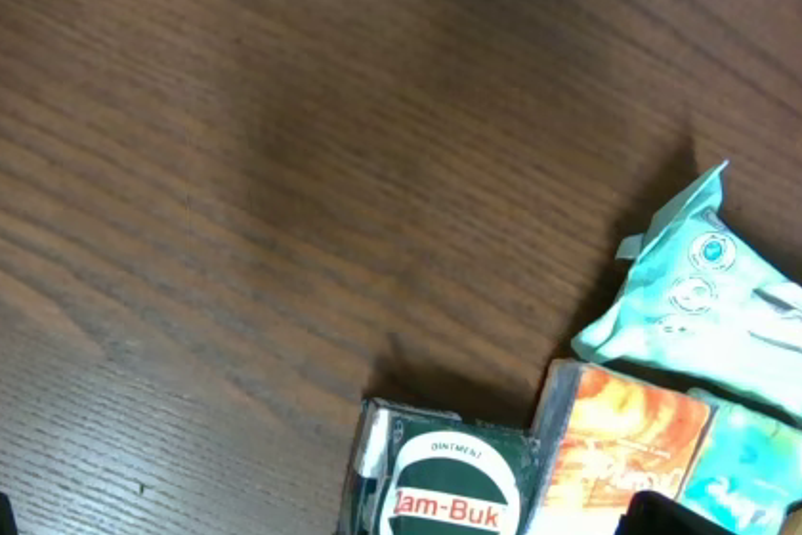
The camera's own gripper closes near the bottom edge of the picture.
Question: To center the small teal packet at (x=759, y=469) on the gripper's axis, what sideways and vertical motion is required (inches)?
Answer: right 6 and down 3

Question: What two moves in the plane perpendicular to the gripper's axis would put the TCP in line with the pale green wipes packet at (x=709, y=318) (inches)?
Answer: right 5 and down 1

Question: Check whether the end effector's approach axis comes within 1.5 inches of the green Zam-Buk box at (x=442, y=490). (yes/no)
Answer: No.

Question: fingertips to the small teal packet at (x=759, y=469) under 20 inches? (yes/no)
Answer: Yes.

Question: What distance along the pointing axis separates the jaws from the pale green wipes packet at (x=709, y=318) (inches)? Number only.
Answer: 5

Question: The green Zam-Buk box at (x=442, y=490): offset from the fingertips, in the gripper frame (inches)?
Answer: right 2, down 3 and forward 4

